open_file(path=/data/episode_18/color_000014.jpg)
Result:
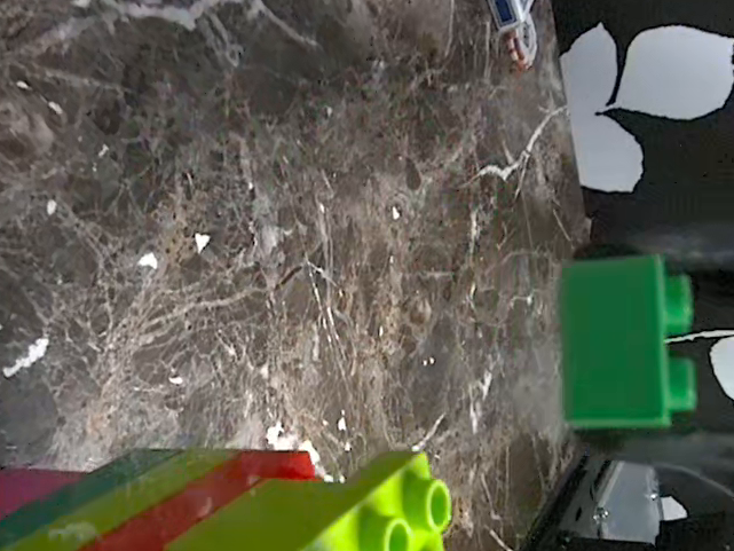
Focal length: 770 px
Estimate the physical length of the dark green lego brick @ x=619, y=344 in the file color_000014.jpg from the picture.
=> 0.033 m
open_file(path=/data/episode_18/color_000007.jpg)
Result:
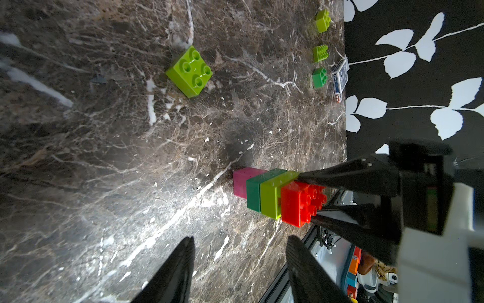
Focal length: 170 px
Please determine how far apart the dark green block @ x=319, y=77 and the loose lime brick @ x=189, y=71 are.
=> 0.349 m
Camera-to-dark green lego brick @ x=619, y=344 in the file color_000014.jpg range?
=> 0.153 m
